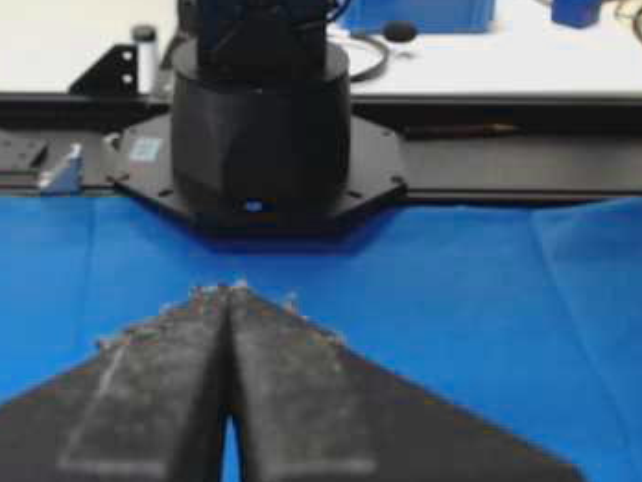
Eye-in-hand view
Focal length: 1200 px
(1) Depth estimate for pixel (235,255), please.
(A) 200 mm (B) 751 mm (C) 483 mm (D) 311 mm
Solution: B
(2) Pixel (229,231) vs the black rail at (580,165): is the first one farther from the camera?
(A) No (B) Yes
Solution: A
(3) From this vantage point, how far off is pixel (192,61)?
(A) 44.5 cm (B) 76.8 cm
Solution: B
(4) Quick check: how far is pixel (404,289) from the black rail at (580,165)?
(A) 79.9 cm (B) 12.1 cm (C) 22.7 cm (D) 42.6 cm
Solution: C
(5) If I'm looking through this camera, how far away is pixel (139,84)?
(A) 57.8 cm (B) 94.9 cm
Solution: B
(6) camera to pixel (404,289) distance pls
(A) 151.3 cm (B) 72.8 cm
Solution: B
